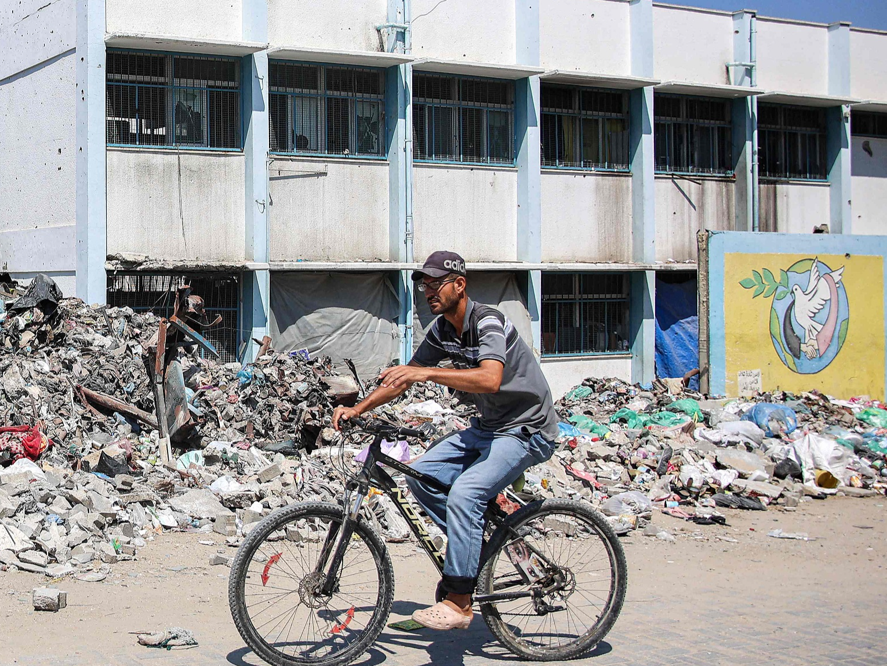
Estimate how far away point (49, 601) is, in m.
5.56
